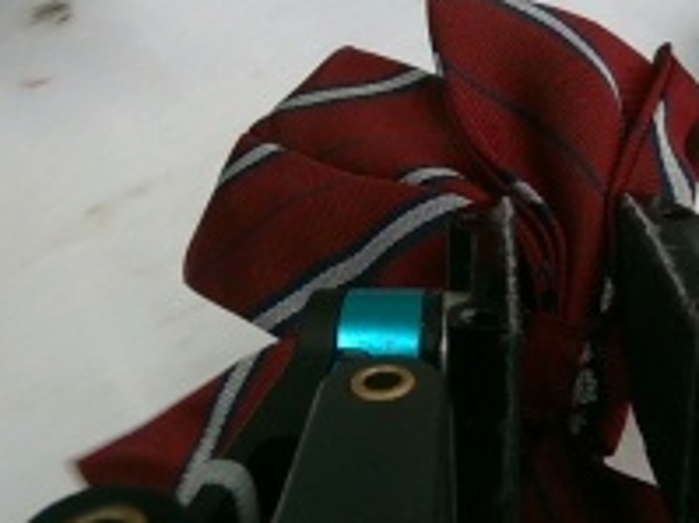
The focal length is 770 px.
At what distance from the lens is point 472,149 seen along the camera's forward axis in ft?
0.40

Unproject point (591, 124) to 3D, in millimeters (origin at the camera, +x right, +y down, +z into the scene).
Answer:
(37, -21, 113)

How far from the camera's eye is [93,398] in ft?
0.79

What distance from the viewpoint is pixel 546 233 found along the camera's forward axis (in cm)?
10.8

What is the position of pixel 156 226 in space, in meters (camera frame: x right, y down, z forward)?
(-0.066, -0.013, 0.283)

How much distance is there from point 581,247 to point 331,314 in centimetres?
4.1

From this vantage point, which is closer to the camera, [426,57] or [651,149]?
[651,149]

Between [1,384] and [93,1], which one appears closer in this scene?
[1,384]

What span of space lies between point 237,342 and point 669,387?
179mm

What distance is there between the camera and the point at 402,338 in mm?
80

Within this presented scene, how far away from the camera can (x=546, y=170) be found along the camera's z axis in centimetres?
11.5

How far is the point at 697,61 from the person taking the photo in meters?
0.30

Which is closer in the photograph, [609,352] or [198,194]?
[609,352]

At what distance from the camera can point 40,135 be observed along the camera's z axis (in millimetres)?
326

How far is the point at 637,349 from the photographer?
0.302 feet

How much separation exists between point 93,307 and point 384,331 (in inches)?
7.93

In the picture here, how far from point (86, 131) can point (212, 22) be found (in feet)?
0.28

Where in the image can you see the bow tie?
(447, 173)
